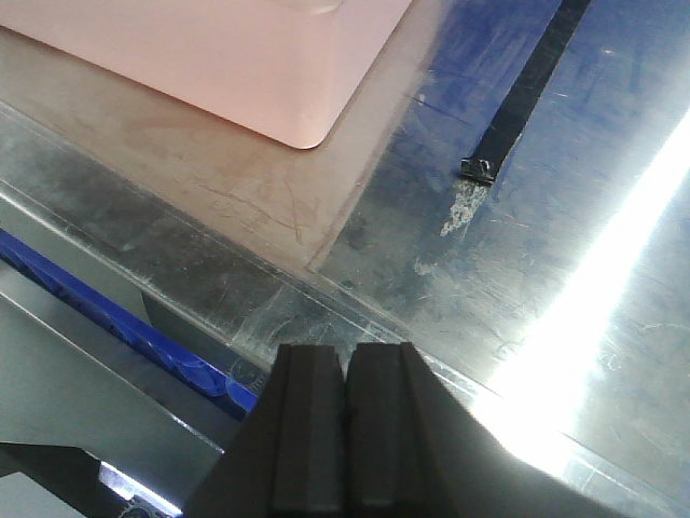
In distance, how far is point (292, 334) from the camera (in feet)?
0.716

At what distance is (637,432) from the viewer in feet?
0.672

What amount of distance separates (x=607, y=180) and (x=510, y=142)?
5.1 cm

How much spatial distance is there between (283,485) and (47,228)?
0.696 feet

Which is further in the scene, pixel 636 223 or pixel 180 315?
pixel 636 223

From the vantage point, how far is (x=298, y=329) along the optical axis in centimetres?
22.0

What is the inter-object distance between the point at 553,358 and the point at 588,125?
0.138 meters

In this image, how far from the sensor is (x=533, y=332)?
0.224 metres

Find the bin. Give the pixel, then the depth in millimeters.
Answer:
(238, 65), 234 millimeters

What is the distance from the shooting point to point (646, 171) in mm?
274

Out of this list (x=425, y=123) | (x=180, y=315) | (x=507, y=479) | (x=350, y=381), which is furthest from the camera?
(x=425, y=123)

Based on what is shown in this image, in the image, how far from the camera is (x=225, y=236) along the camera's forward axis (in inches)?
9.50

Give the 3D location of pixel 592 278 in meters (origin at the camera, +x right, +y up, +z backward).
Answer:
(0.110, -0.016, -0.239)

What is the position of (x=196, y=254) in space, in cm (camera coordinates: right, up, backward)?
(-6.5, -0.5, -23.5)

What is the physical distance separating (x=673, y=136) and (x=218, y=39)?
0.240m

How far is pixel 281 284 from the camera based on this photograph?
0.230 meters

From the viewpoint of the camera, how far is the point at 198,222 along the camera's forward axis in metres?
0.244

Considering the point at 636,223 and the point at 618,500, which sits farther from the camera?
the point at 636,223
